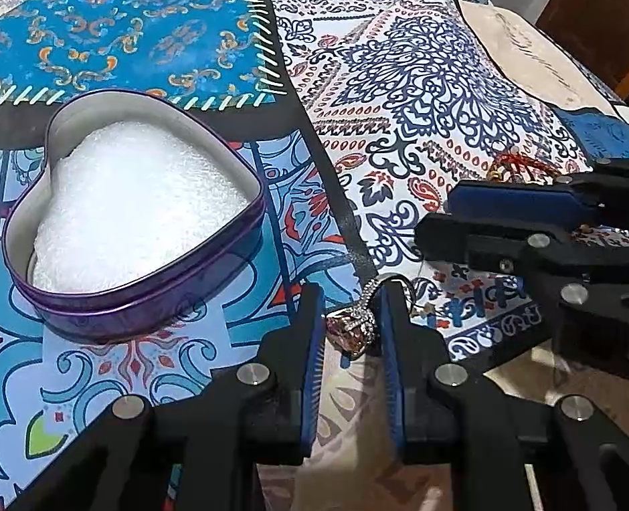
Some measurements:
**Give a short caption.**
Gripper holding a ring beside a heart-shaped tin

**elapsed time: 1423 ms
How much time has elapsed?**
The elapsed time is 1423 ms.

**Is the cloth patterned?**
Yes, the cloth is covered in colourful patterns.

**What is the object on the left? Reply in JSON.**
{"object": "open heart-shaped purple tin"}

**How much more depth does pixel <328, 57> have than pixel <619, 255>?**
Pixel <328, 57> sits 15.3 centimetres further back.

